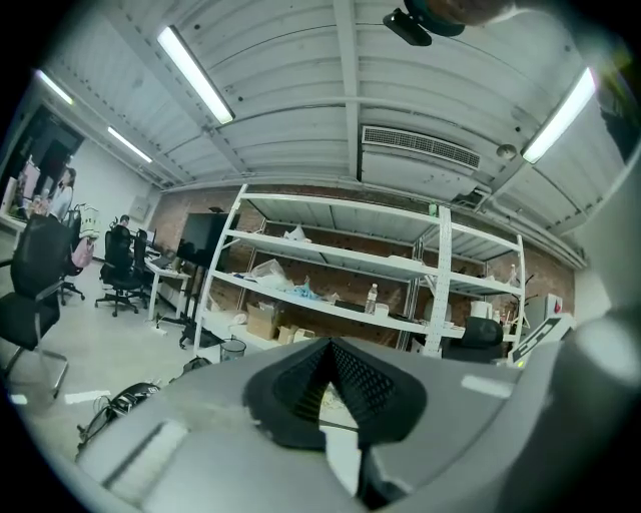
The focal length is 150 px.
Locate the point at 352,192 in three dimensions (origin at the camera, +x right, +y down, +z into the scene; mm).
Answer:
(365, -866, 1830)

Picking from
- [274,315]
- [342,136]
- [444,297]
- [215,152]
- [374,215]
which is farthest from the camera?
[215,152]

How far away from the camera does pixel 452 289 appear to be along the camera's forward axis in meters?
1.314

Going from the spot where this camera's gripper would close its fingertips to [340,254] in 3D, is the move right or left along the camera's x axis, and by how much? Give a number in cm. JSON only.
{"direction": "right", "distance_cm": 10.7}

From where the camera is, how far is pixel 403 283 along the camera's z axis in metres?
1.491

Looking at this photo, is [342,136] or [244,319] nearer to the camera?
[244,319]

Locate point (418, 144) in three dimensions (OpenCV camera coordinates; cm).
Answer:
(86.8, -106.2, 105.2)

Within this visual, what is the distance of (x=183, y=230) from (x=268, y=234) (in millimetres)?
1340

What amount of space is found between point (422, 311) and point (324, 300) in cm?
104.5

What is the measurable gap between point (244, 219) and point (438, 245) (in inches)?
98.70

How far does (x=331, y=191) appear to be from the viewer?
1.882 metres

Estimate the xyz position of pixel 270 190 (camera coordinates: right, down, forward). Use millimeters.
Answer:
(-786, -1034, 2068)

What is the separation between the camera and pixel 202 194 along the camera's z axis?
240.8 centimetres

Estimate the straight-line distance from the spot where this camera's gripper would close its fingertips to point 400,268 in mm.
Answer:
1000

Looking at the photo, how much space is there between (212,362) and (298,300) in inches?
41.12

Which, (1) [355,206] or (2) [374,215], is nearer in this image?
(1) [355,206]

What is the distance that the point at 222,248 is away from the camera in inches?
53.61

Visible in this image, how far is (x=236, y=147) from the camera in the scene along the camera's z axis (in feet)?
5.953

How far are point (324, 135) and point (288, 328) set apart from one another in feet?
6.714

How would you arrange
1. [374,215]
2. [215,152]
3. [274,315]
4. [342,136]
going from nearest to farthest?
[274,315] → [374,215] → [342,136] → [215,152]

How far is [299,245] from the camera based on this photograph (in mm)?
1119

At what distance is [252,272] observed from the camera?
1.199 metres

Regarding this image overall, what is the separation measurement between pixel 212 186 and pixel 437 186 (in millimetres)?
3602

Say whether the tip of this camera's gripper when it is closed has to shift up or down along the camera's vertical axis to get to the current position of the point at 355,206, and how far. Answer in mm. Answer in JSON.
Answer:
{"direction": "up", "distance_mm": 460}

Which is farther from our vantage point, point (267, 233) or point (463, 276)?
point (267, 233)

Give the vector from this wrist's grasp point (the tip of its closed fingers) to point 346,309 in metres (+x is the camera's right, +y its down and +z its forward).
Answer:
(0.143, 0.279, 0.878)

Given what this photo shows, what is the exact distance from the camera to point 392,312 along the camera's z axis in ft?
4.758
